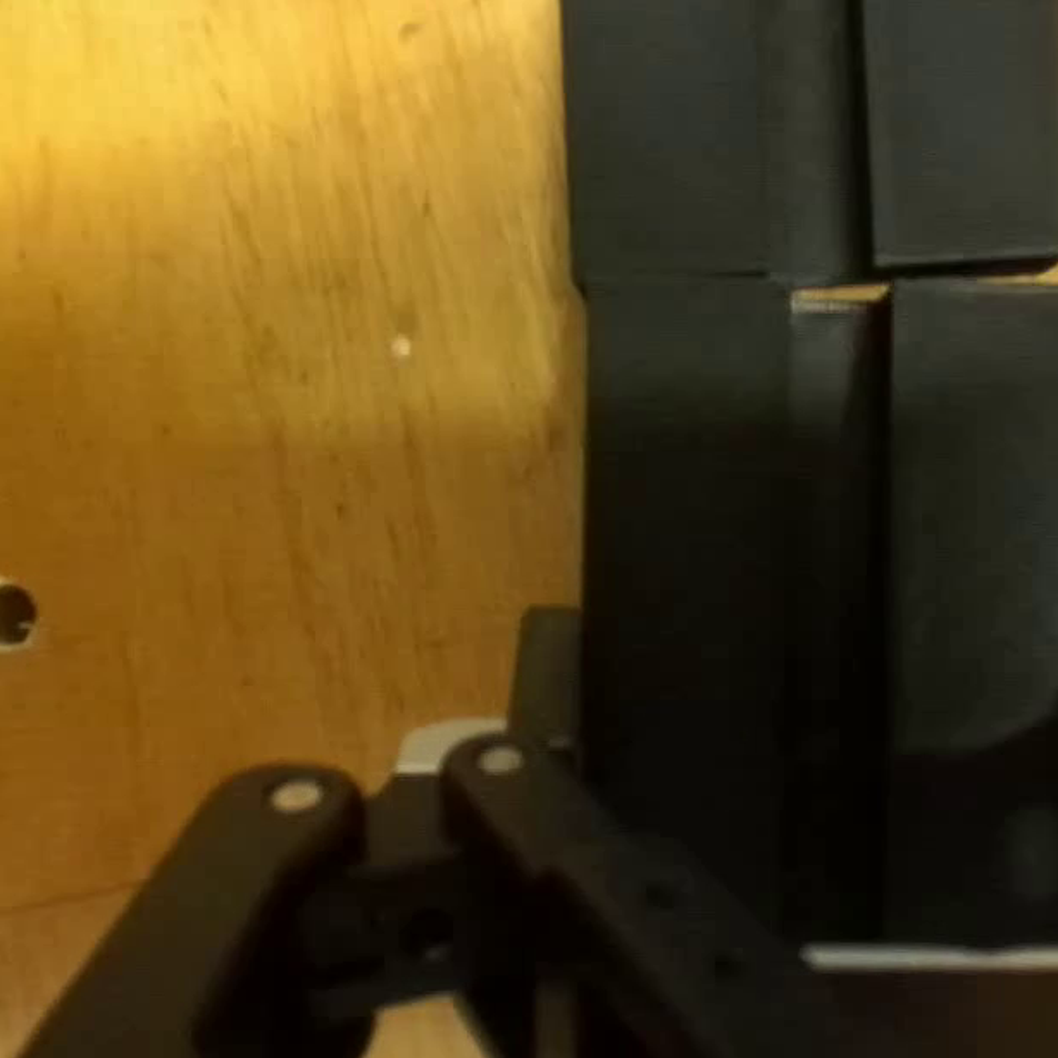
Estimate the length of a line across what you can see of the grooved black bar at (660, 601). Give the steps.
Real span ≈ 2.2 cm
Opposite edges: (585, 601), (786, 603)
Span in pixels = √((786 − 585)² + (603 − 601)²) = 201 px
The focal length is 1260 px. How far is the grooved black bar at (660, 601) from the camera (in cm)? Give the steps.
Distance from the camera = focal length × real span / span in pixels = 1260 × 2.2 / 201 = 13.8 cm
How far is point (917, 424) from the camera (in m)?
0.14
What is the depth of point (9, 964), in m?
0.18
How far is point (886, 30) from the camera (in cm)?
14.3
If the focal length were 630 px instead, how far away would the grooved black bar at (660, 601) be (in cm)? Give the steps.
Distance from the camera = focal length × real span / span in pixels = 630 × 2.2 / 201 = 6.9 cm
